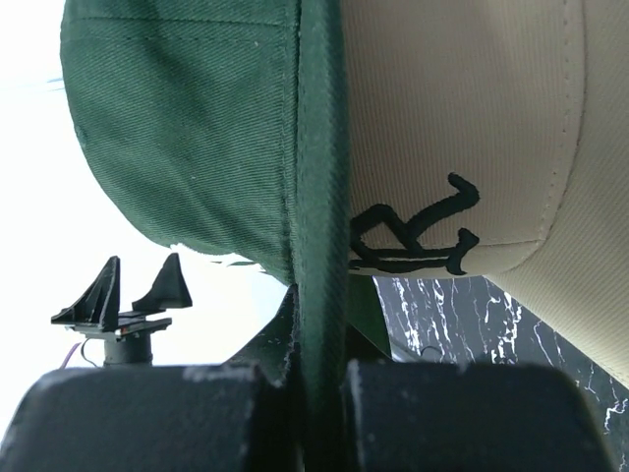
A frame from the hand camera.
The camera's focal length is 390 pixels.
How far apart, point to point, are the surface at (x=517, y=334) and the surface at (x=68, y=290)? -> Roughly 33.6 inches.
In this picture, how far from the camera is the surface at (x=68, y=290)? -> Depth: 32.2 inches.
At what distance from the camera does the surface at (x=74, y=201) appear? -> 32.0 inches.
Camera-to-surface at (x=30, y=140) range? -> 31.3 inches from the camera.
